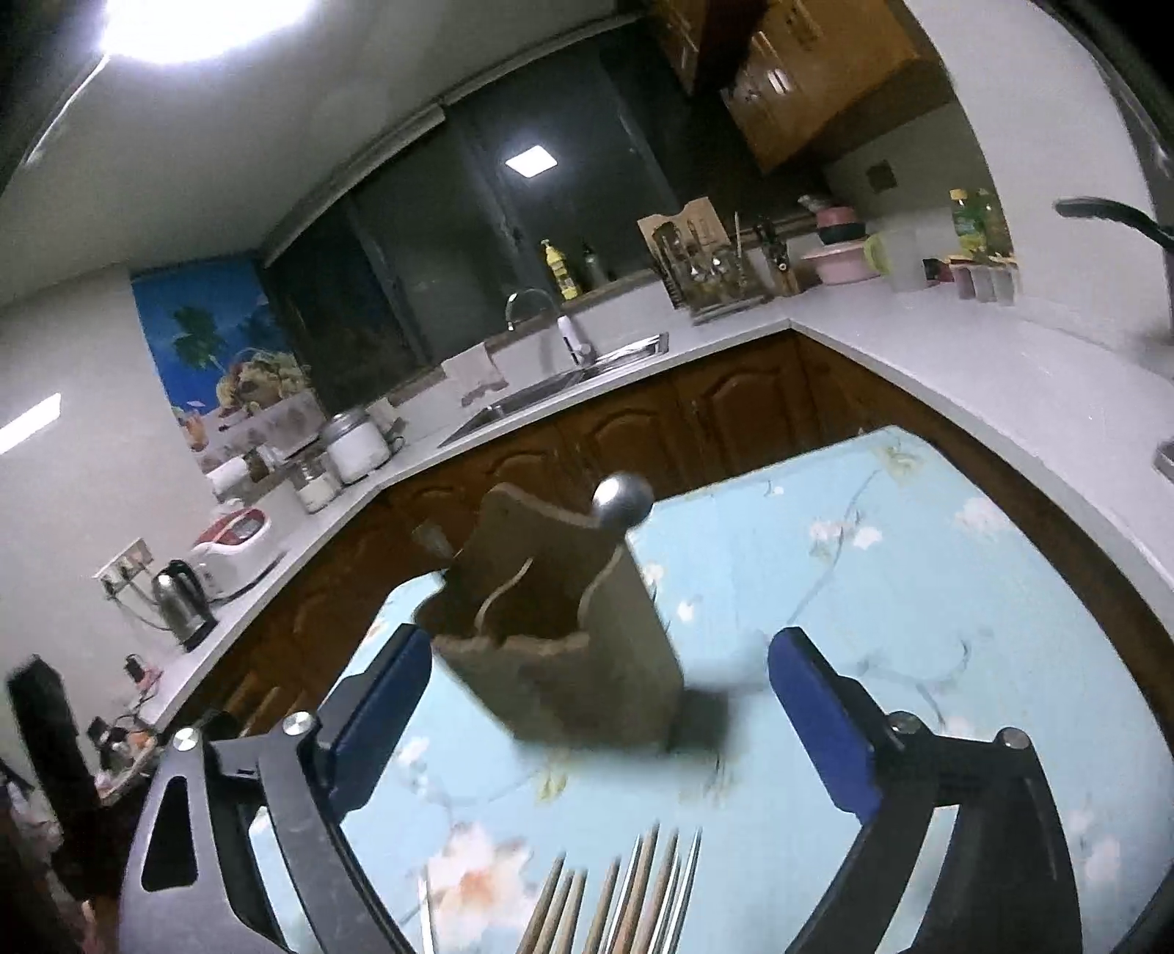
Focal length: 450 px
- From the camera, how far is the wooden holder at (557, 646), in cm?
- 24.0 cm.
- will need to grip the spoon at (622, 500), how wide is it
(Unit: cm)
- 3.6 cm.
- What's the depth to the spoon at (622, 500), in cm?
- 26.8 cm.
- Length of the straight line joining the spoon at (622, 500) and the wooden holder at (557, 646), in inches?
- 3.7 in.
